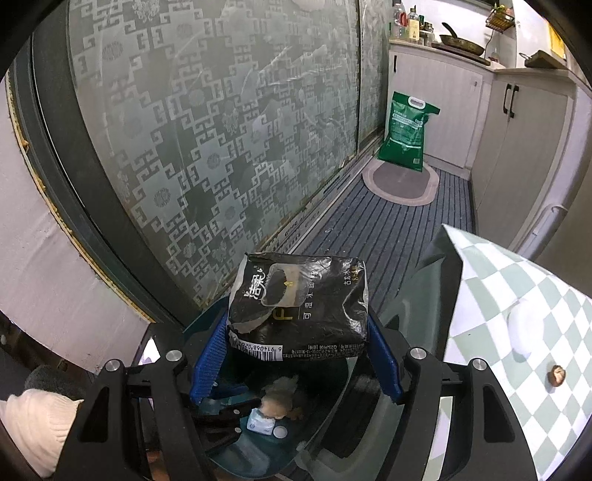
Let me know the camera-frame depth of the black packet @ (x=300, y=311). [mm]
102 millimetres.
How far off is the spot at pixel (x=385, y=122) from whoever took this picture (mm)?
1235 millimetres.
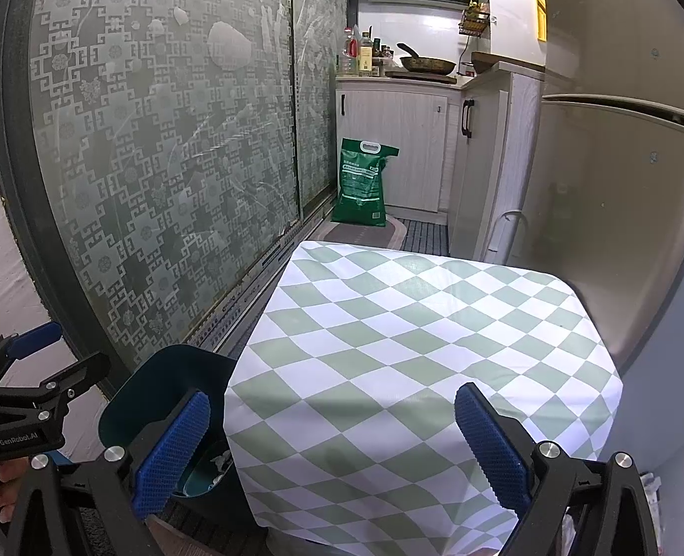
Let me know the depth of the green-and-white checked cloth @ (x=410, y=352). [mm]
214 millimetres.
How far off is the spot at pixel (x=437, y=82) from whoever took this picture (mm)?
1164 millimetres.
